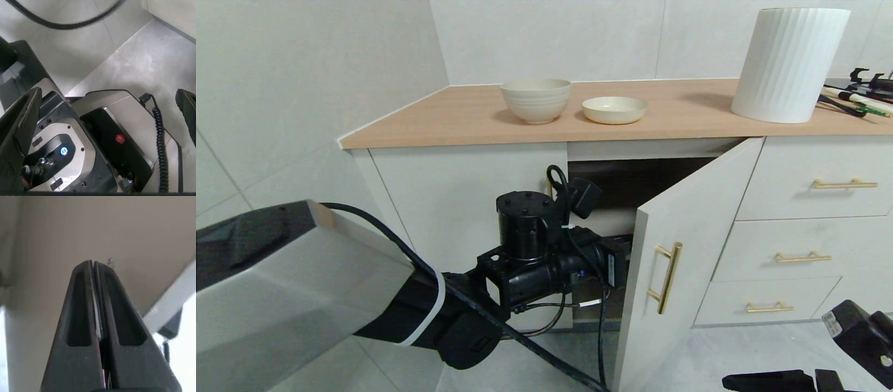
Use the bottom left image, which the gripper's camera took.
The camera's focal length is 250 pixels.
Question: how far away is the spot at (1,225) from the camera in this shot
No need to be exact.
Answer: 50 cm.

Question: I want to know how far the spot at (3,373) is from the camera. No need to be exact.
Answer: 72 cm.

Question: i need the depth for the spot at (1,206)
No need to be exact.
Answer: 48 cm.

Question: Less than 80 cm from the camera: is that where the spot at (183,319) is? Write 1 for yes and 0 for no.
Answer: 0

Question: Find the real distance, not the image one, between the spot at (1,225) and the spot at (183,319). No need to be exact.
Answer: 80 cm.

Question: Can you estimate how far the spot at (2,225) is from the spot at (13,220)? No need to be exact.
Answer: 3 cm.

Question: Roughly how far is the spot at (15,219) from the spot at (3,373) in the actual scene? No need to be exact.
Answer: 46 cm.

